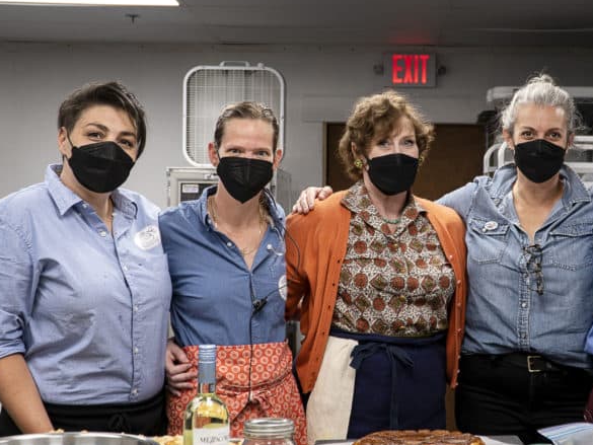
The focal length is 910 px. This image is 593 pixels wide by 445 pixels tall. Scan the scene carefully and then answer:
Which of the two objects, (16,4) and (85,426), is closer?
(85,426)

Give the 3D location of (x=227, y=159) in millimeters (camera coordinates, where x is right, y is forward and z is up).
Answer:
(-181, 2409, 166)

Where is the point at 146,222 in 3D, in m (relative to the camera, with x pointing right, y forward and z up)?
(-0.38, 2.38, 0.00)

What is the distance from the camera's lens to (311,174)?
662 centimetres

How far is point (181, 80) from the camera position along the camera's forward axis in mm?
6670

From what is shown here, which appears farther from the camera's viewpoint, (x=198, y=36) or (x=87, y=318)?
(x=198, y=36)

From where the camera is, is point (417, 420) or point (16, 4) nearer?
point (417, 420)

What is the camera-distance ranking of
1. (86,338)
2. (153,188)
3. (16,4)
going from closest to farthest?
(86,338)
(16,4)
(153,188)

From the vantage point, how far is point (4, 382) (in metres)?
2.09

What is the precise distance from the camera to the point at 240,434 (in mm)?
2231

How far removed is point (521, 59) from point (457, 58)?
1.54 feet

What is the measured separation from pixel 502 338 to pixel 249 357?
27.4 inches

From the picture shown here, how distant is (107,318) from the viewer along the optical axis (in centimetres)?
216

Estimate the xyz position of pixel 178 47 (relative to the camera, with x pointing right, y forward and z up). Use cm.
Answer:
(-86, 668, 128)

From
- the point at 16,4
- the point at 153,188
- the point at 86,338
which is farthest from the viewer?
the point at 153,188

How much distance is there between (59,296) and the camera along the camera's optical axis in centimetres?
214

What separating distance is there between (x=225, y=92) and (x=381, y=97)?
333cm

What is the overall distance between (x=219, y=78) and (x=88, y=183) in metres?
3.72

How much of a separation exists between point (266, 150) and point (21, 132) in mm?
4777

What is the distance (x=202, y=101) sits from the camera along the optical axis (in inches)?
231

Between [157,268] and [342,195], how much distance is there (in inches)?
24.3

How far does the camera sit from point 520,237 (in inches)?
99.4

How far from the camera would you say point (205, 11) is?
5.66 m
